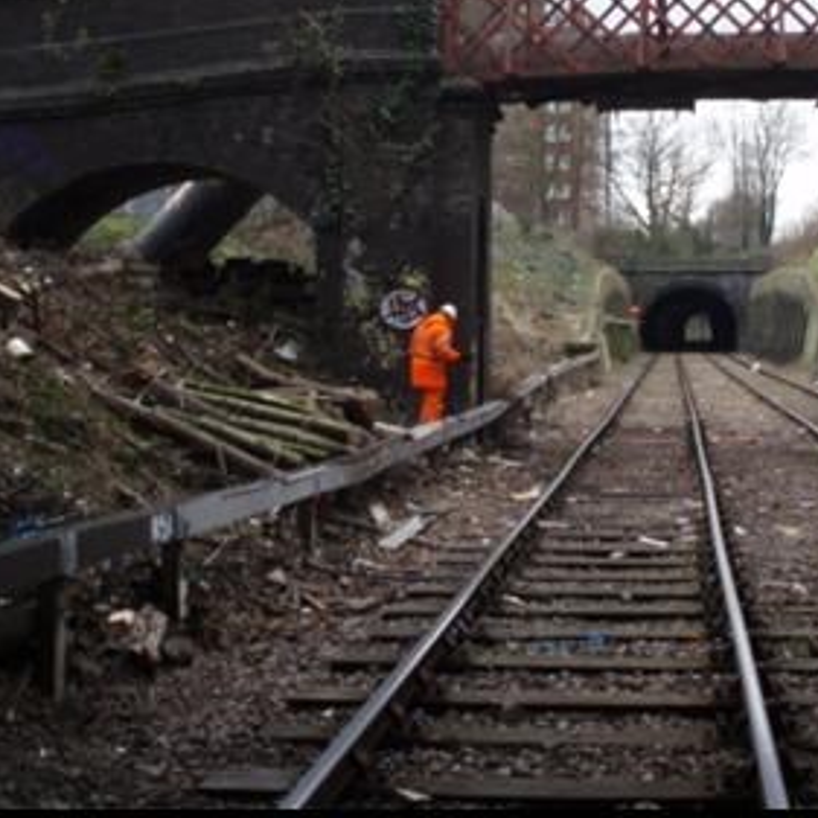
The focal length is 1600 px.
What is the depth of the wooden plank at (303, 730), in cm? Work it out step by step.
Edge pixels: (266, 729), (341, 729)
True size ~ 28.8 cm
Size in pixels = 341 - 266 = 75 px
Depth = focal length * true size / size in pixels = 1600 * 28.8 / 75 = 614.4 cm
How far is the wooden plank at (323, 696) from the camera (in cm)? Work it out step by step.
Edge pixels: (286, 698), (369, 695)
True size ~ 34.5 cm
Size in pixels = sqrt((369 - 286)**2 + (698 - 695)**2) = 83 px
Depth = focal length * true size / size in pixels = 1600 * 34.5 / 83 = 665.1 cm
